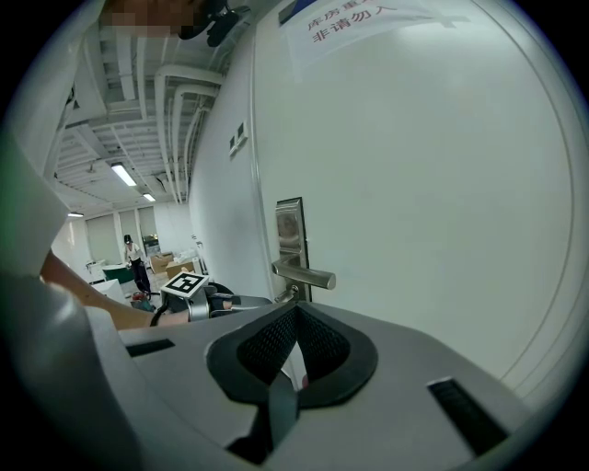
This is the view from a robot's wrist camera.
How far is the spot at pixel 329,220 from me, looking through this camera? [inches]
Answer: 8.8 in from the camera.
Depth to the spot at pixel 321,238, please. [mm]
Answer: Approximately 240 mm.
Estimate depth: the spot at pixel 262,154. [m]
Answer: It's about 0.310 m away.
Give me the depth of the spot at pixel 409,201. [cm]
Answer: Depth: 13.8 cm.
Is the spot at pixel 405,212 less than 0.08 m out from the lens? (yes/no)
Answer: No.
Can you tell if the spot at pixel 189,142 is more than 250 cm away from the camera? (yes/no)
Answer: No.
